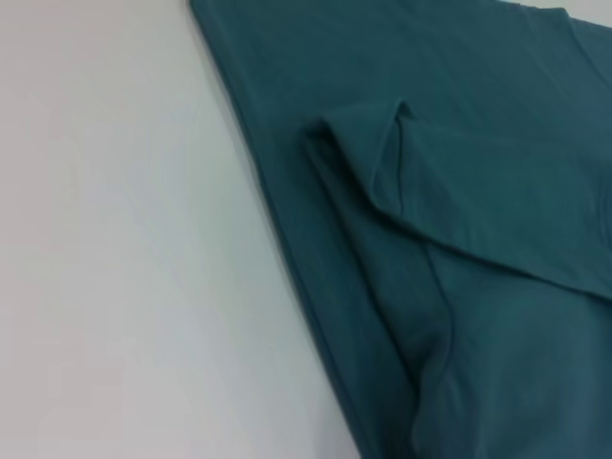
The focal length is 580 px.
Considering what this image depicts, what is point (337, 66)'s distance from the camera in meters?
0.349

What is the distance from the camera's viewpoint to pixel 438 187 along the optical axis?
0.296 m

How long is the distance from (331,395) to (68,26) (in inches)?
8.22

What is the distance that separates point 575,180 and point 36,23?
12.32 inches

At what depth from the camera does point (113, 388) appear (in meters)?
0.179

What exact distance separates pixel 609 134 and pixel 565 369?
9.81 inches

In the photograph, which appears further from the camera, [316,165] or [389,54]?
[389,54]

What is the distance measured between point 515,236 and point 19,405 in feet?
0.774

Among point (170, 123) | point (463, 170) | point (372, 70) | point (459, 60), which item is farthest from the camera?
point (459, 60)

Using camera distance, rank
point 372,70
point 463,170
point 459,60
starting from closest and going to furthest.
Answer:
1. point 463,170
2. point 372,70
3. point 459,60

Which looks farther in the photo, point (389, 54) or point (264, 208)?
point (389, 54)

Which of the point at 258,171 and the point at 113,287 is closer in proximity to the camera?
the point at 113,287

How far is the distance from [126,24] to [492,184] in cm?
21.0

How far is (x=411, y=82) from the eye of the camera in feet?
1.217

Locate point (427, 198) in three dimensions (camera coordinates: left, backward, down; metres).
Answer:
(-0.063, -0.286, -0.017)

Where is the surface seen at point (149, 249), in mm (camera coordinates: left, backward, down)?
(55, -215, 6)

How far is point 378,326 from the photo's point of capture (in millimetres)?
235

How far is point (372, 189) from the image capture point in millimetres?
271

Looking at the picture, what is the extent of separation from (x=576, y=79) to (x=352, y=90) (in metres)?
0.232

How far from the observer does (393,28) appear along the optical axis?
0.407 metres

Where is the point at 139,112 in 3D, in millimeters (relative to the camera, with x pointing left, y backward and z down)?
(71, -259, -54)

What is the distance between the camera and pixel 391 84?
1.180 feet

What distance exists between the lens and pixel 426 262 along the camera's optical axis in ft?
0.853
